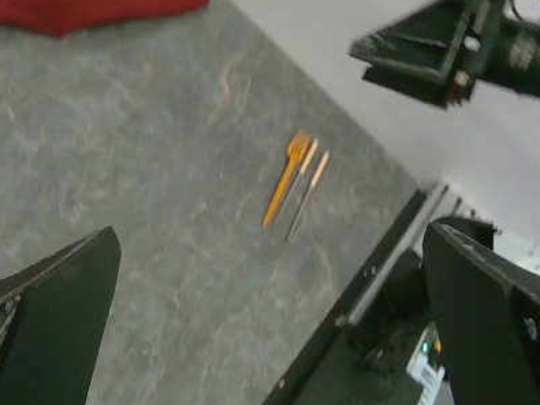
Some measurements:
What depth does the camera see the surface at column 502, row 375 at? (Unit: cm) Round it. Spell it out. ten centimetres
What depth does the camera see the surface at column 49, row 52 at? (Unit: cm) Round it. Spell it out. sixty centimetres
What depth does the camera see the surface at column 223, row 96 at? (Unit: cm) Round it. Spell it out. seventy-two centimetres
What depth does the camera see the surface at column 272, row 394 at? (Unit: cm) Round it. Spell it out. fifty-one centimetres
